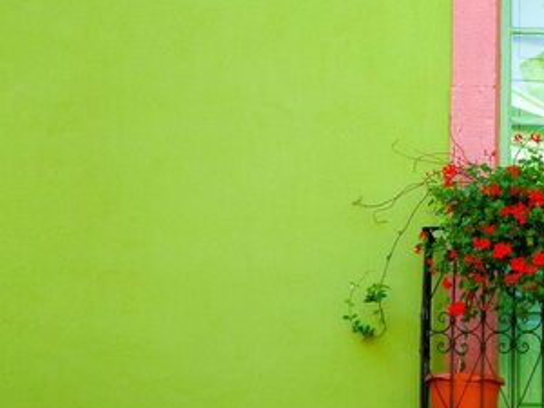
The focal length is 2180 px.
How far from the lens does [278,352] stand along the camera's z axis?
8.63 metres

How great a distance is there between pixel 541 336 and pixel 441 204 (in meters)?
0.66

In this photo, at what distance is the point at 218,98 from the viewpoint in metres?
8.88

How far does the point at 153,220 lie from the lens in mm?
8828

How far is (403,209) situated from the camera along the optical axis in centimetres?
867

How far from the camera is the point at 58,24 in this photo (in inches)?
355

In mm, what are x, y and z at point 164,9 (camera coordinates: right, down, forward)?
(-443, -798, 8975)

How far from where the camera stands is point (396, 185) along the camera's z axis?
870cm

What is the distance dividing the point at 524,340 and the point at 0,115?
234 centimetres

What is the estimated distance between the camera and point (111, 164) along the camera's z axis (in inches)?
350

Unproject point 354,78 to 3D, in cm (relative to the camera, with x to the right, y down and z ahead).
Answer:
(33, -51, 881)

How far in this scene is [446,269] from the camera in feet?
27.6

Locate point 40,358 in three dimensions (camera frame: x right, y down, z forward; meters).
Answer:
(-0.93, 0.62, 8.78)

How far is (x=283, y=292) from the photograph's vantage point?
869cm

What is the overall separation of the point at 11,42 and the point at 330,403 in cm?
201

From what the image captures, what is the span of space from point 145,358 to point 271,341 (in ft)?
1.67

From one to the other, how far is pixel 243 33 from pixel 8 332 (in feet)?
5.06

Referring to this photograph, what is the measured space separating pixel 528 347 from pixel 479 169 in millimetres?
743
